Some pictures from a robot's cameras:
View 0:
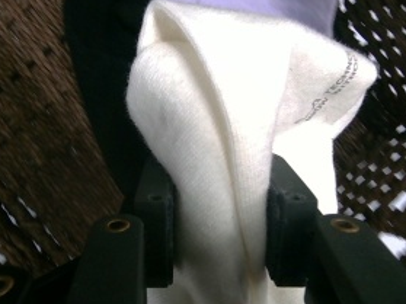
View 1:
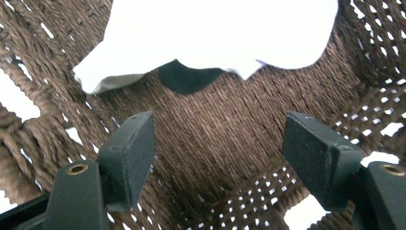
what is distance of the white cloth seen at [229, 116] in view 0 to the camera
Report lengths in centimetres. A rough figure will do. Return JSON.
{"result_cm": 8}
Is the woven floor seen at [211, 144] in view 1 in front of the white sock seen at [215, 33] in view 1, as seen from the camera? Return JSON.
{"result": false}
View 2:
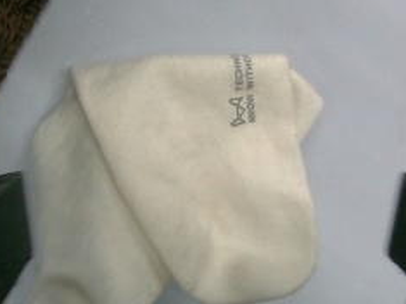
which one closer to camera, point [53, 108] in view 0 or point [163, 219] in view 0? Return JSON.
{"result": "point [163, 219] in view 0"}
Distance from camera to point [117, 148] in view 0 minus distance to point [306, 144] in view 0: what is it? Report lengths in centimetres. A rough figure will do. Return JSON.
{"result_cm": 7}
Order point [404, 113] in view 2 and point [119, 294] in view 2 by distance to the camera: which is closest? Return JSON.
{"result": "point [119, 294] in view 2"}
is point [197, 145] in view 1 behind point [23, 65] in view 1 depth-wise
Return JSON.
{"result": true}
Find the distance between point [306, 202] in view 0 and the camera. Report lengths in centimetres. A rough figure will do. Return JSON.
{"result_cm": 8}
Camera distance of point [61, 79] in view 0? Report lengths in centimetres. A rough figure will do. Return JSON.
{"result_cm": 19}
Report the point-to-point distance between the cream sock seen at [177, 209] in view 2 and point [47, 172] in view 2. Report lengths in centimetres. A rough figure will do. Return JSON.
{"result_cm": 5}
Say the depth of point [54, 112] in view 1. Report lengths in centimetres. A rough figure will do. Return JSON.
{"result_cm": 14}
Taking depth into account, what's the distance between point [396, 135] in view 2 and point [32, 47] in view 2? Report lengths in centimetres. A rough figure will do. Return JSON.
{"result_cm": 16}
